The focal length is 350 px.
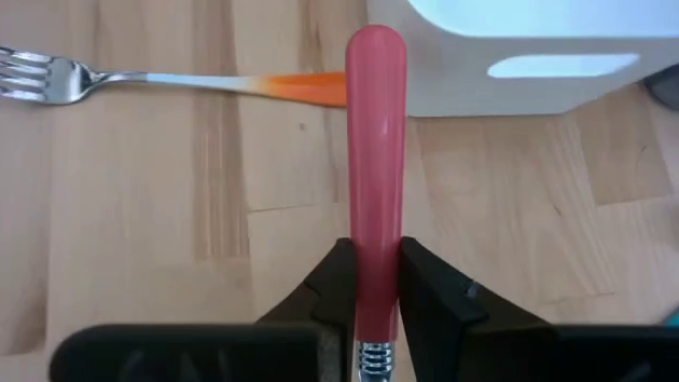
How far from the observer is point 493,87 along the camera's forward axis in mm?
152

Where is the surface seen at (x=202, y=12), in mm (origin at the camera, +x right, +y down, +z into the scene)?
(-77, -100, 194)

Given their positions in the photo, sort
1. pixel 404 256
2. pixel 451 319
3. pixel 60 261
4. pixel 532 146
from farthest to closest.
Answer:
pixel 532 146
pixel 60 261
pixel 404 256
pixel 451 319

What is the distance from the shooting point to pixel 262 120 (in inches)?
7.23

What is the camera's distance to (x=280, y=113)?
185 millimetres

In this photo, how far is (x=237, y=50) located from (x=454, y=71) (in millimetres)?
119

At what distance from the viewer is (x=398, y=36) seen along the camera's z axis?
94 millimetres

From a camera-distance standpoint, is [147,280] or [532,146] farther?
[532,146]

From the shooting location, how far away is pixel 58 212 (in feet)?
0.549

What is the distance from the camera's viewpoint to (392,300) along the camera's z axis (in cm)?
10.0

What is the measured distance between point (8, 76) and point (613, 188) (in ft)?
1.059

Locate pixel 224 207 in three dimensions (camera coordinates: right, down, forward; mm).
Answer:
(-57, 8, 173)

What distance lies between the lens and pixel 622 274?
180mm

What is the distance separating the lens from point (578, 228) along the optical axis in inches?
7.24

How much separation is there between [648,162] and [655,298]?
74 mm

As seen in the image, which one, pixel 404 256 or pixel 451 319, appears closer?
pixel 451 319

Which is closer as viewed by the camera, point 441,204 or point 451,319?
point 451,319

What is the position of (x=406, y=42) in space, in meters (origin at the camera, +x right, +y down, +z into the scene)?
(0.025, -0.054, 0.127)

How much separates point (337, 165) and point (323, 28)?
8.1 centimetres

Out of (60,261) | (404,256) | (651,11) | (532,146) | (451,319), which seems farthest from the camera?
(532,146)

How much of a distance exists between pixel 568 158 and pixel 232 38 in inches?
7.78

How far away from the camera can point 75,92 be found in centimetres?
17.8

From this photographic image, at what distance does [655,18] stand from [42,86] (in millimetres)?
264
